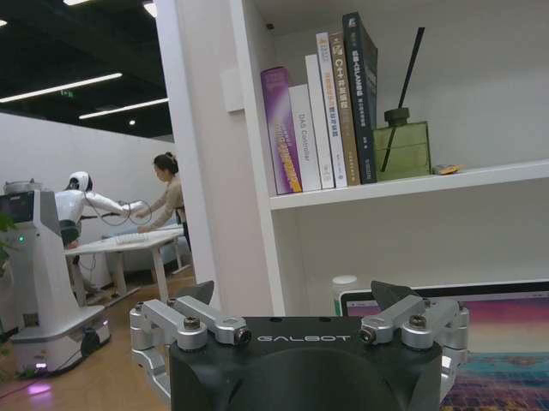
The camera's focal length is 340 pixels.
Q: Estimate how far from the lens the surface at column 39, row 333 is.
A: about 2.25m
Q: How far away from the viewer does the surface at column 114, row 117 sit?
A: about 6.25m
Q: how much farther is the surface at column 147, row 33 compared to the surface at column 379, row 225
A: about 4.76m
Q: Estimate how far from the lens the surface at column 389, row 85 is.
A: about 0.68m
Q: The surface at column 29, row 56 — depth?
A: about 5.56m
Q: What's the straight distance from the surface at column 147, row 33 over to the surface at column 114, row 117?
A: about 1.66m
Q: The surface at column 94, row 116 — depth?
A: about 6.09m
